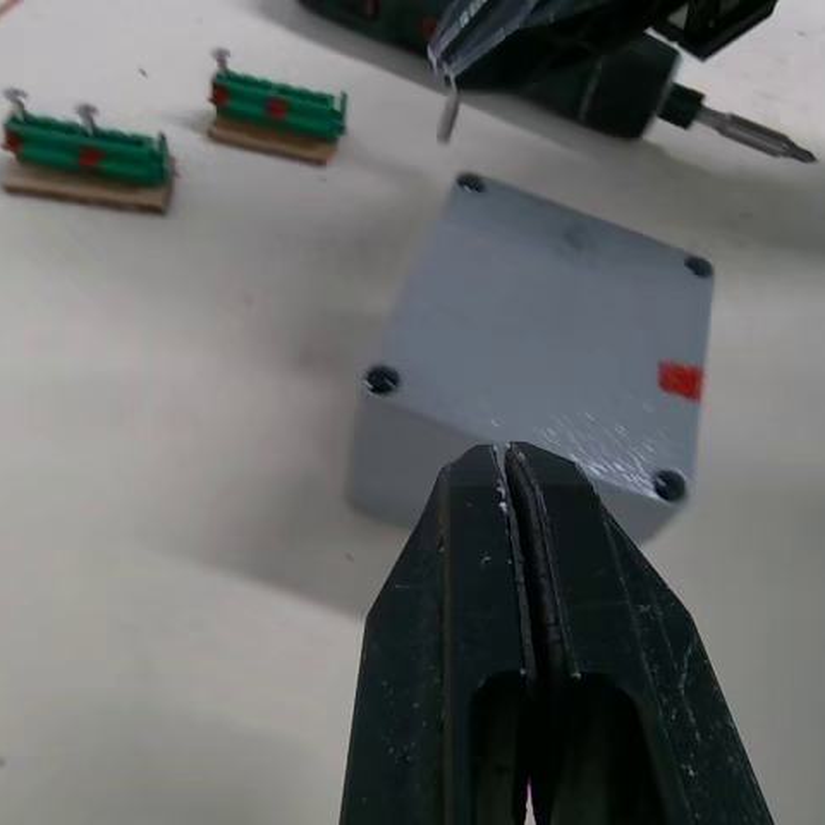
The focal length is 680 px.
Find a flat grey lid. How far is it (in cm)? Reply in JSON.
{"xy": [549, 344], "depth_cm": 14.5}
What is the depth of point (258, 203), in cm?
22.3
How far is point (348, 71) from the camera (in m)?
0.267
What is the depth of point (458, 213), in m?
0.162
